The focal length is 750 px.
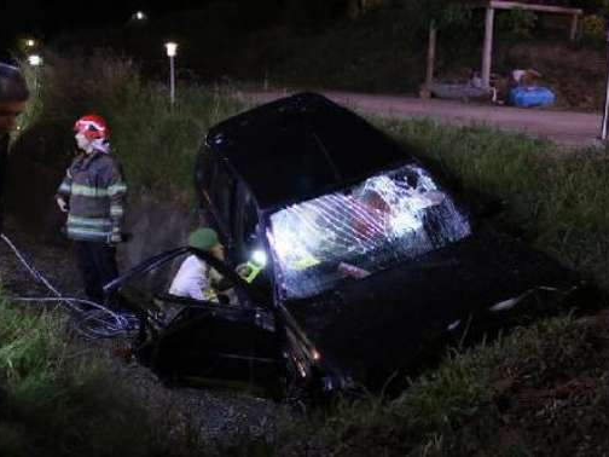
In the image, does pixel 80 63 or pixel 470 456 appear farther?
pixel 80 63

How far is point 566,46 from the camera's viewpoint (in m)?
15.1

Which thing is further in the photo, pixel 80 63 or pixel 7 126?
pixel 80 63

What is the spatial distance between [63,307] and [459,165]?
4001 mm

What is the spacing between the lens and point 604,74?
14.1 meters

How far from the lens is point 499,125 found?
9917mm

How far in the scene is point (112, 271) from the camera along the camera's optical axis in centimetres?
689

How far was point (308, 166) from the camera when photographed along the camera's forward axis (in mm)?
5655

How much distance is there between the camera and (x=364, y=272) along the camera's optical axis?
5.08 meters

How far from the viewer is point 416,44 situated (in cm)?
1820

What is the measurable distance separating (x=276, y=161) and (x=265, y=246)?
87 cm

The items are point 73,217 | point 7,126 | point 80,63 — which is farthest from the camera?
point 80,63

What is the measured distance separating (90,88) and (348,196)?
6.70 meters

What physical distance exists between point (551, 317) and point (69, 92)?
28.7ft

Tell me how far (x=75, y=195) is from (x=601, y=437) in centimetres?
478

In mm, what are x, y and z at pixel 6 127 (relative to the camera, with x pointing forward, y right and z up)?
(2949, -1183, 401)

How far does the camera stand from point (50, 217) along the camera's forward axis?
35.0ft

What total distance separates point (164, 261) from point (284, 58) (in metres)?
18.1

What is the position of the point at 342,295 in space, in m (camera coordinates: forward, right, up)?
(4.86, 0.25, -0.43)

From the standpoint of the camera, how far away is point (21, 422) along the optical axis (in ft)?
11.2

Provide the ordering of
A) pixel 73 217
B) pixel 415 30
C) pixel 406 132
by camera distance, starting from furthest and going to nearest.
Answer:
1. pixel 415 30
2. pixel 406 132
3. pixel 73 217

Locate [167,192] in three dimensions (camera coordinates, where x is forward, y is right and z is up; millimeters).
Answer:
(9134, -1679, 436)

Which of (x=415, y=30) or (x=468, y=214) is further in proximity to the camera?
(x=415, y=30)
